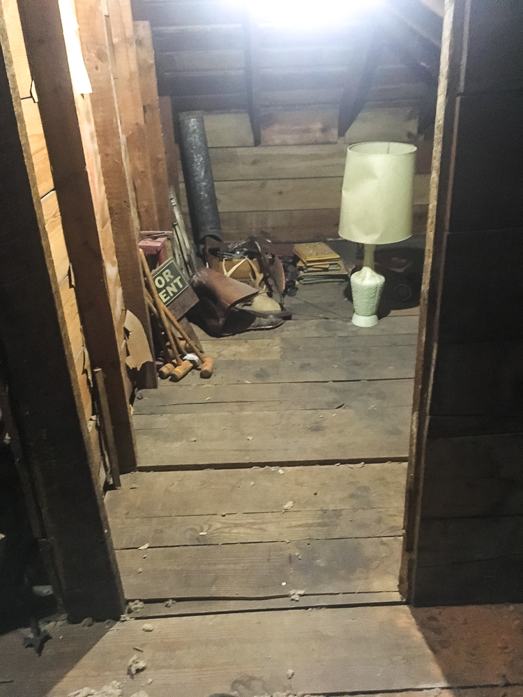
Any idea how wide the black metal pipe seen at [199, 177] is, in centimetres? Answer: 14.6 cm.
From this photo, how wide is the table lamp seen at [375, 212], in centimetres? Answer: 30.2 cm.
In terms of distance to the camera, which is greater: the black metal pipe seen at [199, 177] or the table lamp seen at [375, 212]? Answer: The black metal pipe.
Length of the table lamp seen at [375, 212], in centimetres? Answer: 79.0 cm.
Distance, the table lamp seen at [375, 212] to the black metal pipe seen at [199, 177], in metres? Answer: 1.245 m.
